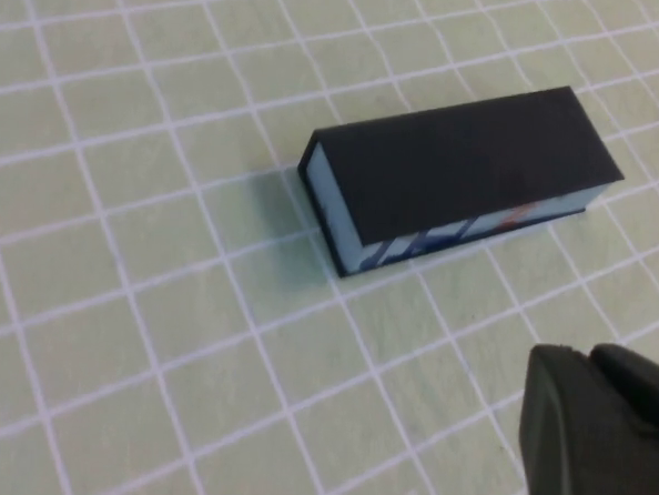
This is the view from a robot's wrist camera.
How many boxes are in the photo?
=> One
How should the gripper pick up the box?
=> Close the fingers across its narrower width, near the middle, and lift it gently.
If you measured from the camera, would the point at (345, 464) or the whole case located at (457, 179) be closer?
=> The nearer one is the point at (345, 464).
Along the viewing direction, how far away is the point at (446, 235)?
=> Close to 34.8cm.
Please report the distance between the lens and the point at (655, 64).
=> Looks like 48.6cm.
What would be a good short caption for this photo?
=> Black-topped box on a gridded surface
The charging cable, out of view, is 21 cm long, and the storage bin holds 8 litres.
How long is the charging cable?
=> 21 cm
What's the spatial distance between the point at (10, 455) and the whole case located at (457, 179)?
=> Somewhere around 24.4cm.
